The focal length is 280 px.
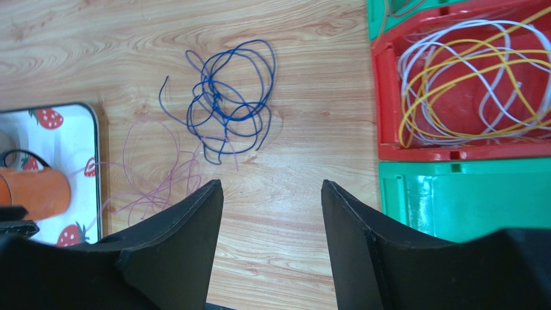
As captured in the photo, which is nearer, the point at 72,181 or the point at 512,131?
the point at 512,131

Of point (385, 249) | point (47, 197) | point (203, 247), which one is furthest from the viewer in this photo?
point (47, 197)

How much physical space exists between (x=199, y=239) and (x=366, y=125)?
0.253m

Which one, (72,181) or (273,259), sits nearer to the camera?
(273,259)

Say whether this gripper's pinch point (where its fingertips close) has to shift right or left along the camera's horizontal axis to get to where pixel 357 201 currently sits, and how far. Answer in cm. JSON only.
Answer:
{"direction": "right", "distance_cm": 3.4}

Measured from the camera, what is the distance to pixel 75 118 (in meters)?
0.469

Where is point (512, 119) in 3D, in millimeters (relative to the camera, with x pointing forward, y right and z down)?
(253, 222, -32)

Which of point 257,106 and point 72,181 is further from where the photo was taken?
point 72,181

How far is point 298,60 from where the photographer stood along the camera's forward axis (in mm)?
336

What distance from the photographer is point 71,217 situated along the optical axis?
47.9 cm

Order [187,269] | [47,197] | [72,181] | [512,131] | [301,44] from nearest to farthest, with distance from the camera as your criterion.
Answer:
[187,269], [512,131], [301,44], [47,197], [72,181]

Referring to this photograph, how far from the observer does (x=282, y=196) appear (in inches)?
13.67

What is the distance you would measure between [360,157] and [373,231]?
0.812 feet

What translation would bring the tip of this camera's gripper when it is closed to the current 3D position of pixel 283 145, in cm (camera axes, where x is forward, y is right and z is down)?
(19.5, 1.4, -2.8)

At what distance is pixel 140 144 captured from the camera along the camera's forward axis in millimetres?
425

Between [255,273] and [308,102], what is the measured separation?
22.9cm

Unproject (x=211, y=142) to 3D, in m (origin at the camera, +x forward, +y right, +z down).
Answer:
(0.381, -0.083, -0.016)

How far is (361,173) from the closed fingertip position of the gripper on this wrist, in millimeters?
193

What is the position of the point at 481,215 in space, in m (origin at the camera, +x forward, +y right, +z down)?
(0.271, 0.207, 0.061)

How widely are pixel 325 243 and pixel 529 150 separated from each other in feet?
0.688

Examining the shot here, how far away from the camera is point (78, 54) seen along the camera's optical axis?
46.9cm

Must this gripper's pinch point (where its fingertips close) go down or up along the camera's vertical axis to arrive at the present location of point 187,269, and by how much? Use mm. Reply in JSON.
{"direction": "down", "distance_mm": 21}

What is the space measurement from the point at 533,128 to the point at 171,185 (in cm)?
41.3

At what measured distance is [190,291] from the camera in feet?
0.306

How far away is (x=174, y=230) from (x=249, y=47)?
0.320 m

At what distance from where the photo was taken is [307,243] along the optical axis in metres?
0.337

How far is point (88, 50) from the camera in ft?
1.512
